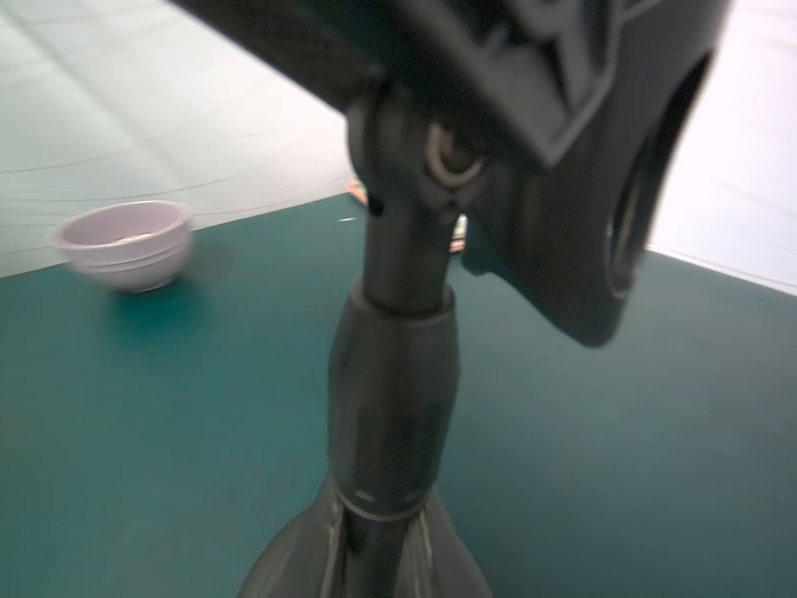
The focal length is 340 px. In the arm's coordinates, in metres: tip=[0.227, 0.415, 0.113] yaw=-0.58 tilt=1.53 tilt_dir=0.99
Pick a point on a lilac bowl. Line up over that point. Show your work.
Lilac bowl: at (124, 244)
Spot straight below the gripper: below the image
Gap right in the image ~ -0.232 m
Gap up in the image ~ 0.235 m
Image right, in the arm's axes = (cos(yaw), sin(yaw)) = (cos(-0.58), sin(-0.58)) = (0.836, -0.548)
Image up, in the arm's axes = (-sin(yaw), cos(yaw)) = (0.548, 0.836)
Move = gap right * image right + gap up * image up = -0.232 * (0.836, -0.548) + 0.235 * (0.548, 0.836) = (-0.065, 0.324) m
New position = tip + move = (0.227, 0.415) + (-0.065, 0.324) = (0.162, 0.739) m
Length of the move = sqrt((-0.065)**2 + 0.324**2) = 0.330 m
Lined up to begin with (within 0.02 m)? 0.330 >= 0.02, so no
